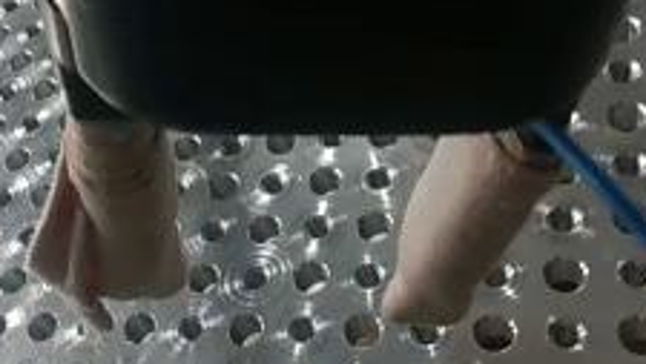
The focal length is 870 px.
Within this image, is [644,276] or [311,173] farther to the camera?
[311,173]

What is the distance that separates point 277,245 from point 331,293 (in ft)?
0.069

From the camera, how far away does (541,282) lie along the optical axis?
0.191 metres

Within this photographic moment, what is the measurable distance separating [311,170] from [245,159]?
0.065ft

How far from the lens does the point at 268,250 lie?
21.4 cm

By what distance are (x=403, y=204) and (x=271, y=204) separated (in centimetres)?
3.4

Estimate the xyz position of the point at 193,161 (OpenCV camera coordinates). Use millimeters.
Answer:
(-36, -6, 238)

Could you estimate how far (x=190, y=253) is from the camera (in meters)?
0.220

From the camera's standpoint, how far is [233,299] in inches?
8.20

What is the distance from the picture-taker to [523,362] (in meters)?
0.181

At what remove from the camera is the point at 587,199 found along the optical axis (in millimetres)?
200

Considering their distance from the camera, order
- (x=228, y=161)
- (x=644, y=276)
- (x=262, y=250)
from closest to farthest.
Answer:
(x=644, y=276) < (x=262, y=250) < (x=228, y=161)

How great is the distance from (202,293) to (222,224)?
0.068ft

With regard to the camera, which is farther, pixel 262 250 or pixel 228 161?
pixel 228 161

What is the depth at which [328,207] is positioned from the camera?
0.713 ft

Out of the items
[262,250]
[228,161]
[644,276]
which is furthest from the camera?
[228,161]

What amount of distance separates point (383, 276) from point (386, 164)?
0.032 m

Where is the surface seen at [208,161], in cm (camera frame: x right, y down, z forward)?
(-3.1, -0.6, 23.7)

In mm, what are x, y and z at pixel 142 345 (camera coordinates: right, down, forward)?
(-44, 40, 207)

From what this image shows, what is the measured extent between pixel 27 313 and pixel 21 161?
0.188 ft

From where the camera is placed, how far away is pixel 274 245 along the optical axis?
21.5 centimetres

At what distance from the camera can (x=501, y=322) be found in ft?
0.617
